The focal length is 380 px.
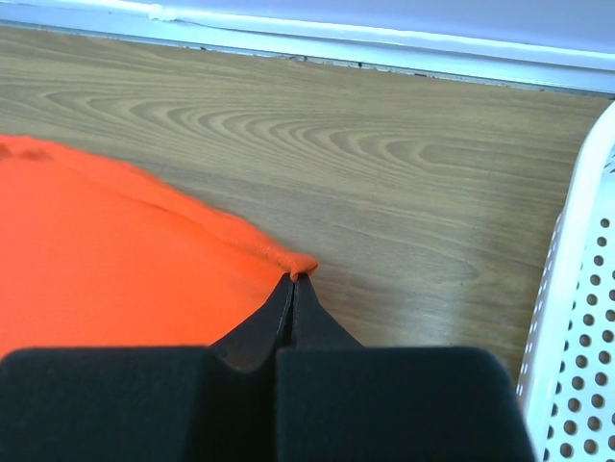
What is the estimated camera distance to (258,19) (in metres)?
0.325

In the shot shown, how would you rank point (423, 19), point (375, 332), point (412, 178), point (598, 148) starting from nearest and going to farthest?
point (598, 148) < point (375, 332) < point (412, 178) < point (423, 19)

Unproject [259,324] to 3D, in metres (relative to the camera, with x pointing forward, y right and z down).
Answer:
(0.094, -0.012, 0.023)

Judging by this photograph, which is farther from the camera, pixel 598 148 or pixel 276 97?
pixel 276 97

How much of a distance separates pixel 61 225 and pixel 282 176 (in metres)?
0.167

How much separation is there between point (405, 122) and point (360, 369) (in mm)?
262

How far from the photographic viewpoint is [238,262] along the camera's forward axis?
0.243 meters

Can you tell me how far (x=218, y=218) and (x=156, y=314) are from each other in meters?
0.073

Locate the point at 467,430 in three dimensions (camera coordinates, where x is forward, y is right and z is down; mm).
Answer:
(29, 12, 15)

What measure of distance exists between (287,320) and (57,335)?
0.223 meters

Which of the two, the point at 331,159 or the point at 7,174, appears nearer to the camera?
the point at 331,159

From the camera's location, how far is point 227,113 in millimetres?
297

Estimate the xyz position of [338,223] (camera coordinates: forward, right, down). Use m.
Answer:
(0.259, 0.020, -0.007)

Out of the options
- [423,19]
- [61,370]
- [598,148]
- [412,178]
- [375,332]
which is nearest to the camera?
[61,370]

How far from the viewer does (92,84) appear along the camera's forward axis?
32.9 cm

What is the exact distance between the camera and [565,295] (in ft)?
0.532

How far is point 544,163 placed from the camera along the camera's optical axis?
0.807 feet

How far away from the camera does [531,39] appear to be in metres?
0.275

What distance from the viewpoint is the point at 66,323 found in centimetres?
24.9

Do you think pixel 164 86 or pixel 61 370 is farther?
pixel 164 86

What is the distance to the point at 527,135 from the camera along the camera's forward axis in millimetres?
253

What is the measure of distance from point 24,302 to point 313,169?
22.1 cm

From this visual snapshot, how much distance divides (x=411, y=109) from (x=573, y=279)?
0.521 feet

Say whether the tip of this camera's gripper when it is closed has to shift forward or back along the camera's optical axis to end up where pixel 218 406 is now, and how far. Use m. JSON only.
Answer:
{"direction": "back", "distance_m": 0.105}

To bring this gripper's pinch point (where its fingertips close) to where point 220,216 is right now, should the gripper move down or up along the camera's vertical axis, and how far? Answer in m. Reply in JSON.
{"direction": "up", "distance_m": 0.031}

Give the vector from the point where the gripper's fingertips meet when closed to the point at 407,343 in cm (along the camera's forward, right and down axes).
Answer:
(8.3, 6.6, 4.8)

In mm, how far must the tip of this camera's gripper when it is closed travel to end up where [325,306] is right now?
102
